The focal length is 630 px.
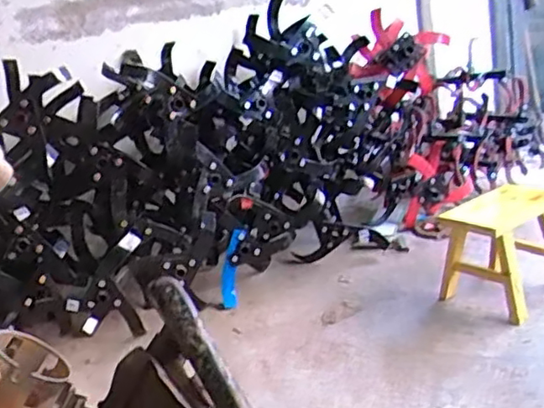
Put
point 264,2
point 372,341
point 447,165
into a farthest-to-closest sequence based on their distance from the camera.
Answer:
point 447,165
point 264,2
point 372,341

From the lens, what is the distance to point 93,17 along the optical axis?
1869 millimetres

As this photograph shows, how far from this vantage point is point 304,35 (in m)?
1.828

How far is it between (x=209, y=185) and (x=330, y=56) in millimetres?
576

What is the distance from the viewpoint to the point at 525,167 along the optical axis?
100.34 inches

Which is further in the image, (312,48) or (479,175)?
(479,175)

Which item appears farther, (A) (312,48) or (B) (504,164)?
(B) (504,164)

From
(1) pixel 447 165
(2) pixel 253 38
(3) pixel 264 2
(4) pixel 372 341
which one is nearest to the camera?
(4) pixel 372 341

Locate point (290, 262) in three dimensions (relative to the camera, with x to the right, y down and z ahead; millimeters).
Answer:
(60, 195, 2113)

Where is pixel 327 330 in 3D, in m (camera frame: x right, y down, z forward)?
(0.148, 0.336, 1.679)

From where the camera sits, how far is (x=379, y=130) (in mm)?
2276

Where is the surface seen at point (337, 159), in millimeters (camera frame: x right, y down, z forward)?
(237, -161, 2270)

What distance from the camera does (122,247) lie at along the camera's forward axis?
169.2 cm

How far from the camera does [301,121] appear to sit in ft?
6.966

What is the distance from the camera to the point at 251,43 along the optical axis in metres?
1.881

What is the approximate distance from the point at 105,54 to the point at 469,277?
124.0 centimetres

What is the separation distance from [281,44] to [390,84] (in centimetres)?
39.2

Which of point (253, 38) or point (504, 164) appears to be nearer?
point (253, 38)

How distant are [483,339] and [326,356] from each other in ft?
1.300

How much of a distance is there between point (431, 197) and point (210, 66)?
90.1 centimetres

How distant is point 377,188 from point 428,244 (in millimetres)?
284

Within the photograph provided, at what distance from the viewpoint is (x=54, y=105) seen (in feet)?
5.623

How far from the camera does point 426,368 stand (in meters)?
1.481
